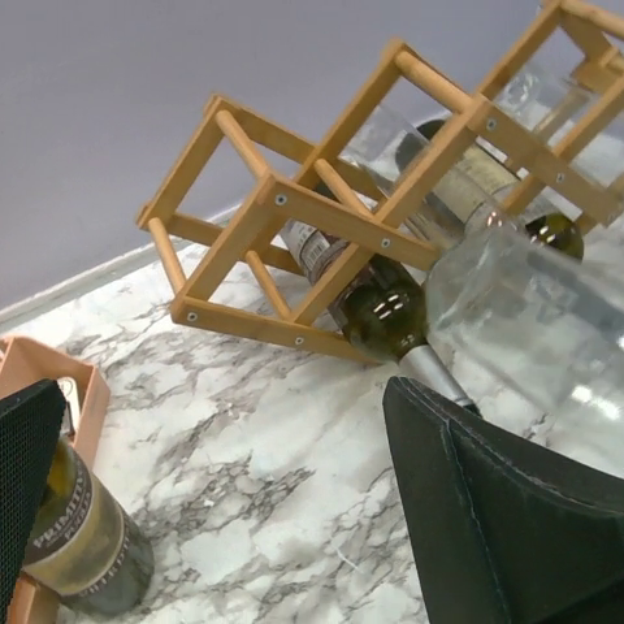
Q: Does the wine bottle near [549, 226] lie closer than 41 inches to the tips of the claw? True or false?
A: True.
Q: How much do the fingers need to go left or right to get in line with the marble? (in inches)
A: Right by 0.1 inches.
